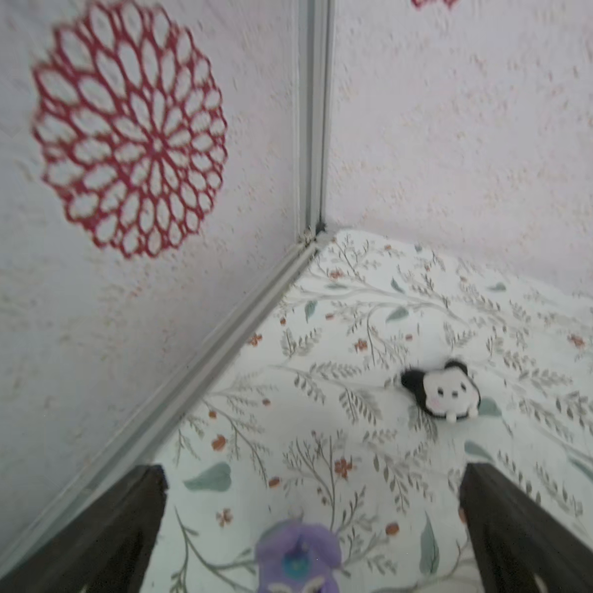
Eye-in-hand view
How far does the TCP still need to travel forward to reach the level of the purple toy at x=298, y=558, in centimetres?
2.8
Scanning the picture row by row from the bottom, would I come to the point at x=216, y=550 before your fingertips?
yes
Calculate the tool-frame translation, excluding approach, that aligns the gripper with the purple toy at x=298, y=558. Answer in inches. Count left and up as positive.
[0.4, -3.7]
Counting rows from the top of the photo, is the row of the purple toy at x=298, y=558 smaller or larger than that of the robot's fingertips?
larger
